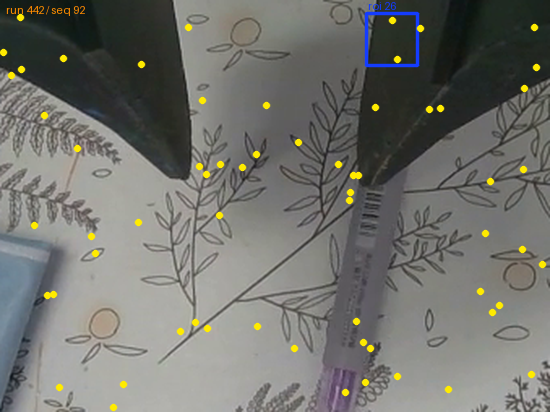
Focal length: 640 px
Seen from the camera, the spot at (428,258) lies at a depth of 16 cm.
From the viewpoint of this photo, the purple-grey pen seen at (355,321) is 16 cm away.
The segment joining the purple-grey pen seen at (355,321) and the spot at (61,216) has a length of 9 cm.
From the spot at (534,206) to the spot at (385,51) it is 7 cm.
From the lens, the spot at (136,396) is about 16 cm away.
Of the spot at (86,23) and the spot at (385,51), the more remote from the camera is the spot at (385,51).
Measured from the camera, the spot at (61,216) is 18 cm away.
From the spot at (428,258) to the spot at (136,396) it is 8 cm.
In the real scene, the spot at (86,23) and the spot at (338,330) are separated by 11 cm, point to point.
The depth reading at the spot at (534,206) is 16 cm.
